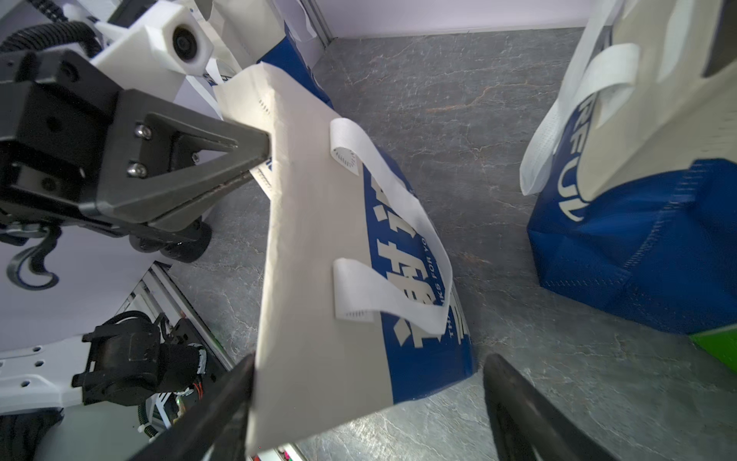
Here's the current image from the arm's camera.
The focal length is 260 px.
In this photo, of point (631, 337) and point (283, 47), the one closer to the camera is point (631, 337).
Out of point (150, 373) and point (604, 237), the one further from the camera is point (150, 373).
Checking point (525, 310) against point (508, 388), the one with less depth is point (508, 388).
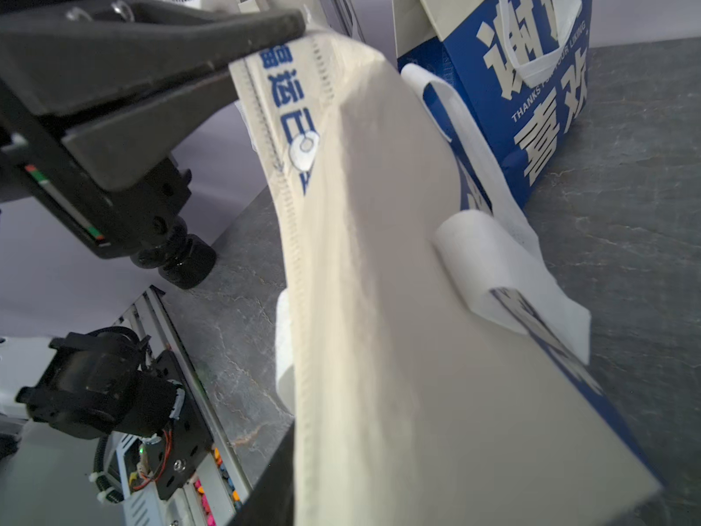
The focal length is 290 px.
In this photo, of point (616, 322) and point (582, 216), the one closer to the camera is point (616, 322).
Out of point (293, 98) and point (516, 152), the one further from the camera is point (516, 152).
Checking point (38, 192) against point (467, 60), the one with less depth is point (38, 192).
